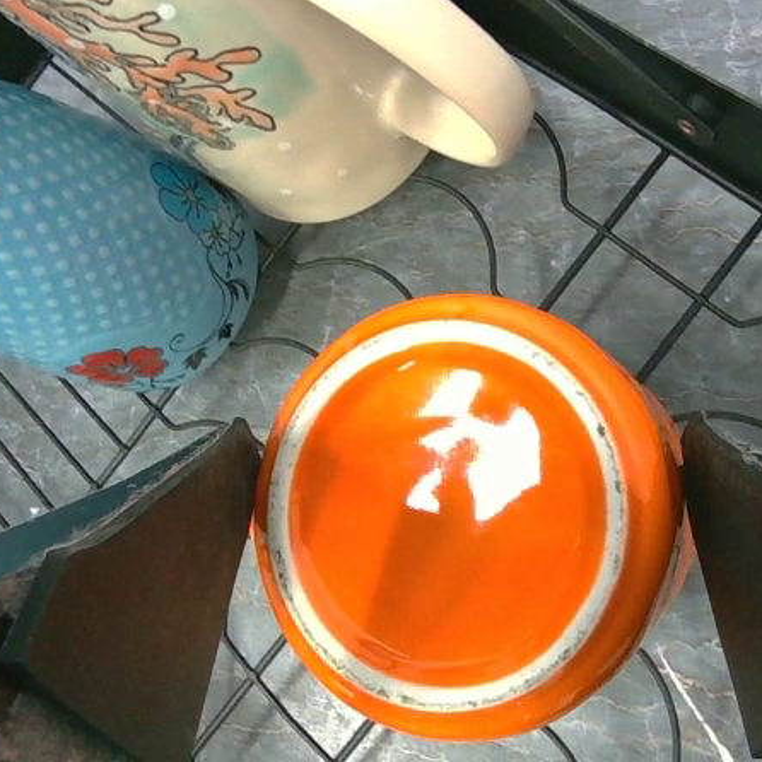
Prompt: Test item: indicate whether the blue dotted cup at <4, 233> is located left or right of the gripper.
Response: left

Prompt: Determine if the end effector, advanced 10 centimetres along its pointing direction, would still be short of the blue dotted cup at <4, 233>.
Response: nope

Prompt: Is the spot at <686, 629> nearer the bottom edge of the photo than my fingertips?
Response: yep

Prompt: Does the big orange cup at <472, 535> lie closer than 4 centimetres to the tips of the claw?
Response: yep

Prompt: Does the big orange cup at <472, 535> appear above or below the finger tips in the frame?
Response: below

